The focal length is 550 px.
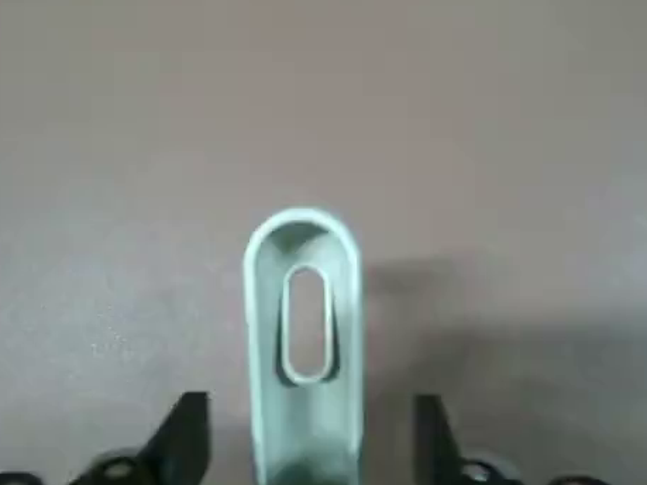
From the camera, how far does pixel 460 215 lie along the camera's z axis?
236 millimetres

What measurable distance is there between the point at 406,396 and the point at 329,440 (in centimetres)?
8.3

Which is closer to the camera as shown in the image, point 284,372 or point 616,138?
point 284,372

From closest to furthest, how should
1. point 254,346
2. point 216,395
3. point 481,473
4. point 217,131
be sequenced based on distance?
point 481,473
point 254,346
point 216,395
point 217,131

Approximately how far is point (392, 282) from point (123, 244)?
0.389ft

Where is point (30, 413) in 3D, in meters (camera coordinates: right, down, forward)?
(-0.122, 0.072, 0.231)

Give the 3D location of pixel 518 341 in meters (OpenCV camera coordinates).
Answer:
(0.081, 0.041, 0.225)

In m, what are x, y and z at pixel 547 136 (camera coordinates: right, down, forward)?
(0.100, -0.048, 0.240)

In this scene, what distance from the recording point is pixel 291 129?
0.813 feet

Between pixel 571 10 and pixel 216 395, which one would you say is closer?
pixel 216 395

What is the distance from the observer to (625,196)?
0.233m

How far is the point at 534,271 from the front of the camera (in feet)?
0.754

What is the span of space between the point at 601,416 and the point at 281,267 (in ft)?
0.507

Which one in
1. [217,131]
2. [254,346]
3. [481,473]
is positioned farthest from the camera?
[217,131]

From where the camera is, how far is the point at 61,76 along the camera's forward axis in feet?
0.849

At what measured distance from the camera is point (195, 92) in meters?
0.254

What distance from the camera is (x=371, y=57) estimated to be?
0.252 metres

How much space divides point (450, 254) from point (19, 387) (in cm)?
19.1

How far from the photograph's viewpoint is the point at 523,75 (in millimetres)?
246

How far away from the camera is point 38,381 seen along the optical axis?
23.4 cm

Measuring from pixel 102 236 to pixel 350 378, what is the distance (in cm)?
15.1

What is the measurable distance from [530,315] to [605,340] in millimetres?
32

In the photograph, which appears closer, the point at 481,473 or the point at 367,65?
the point at 481,473
